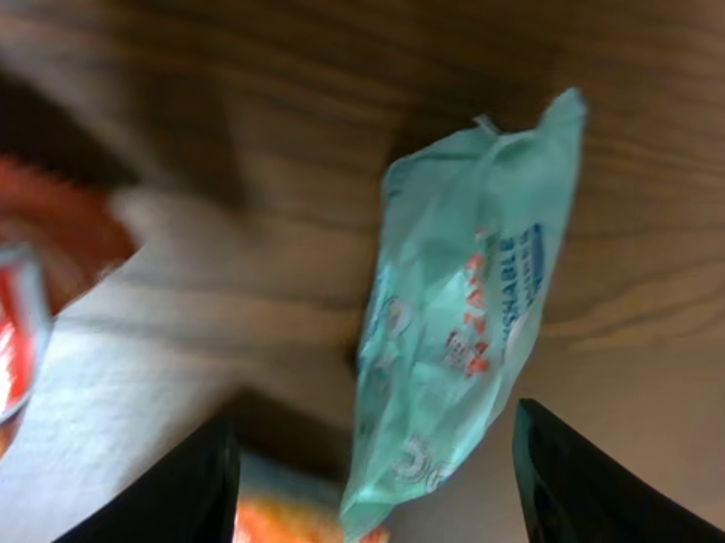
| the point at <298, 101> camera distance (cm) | 12 |
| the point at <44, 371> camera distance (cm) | 12 |
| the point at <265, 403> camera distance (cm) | 16 |
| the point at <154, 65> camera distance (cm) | 10 |
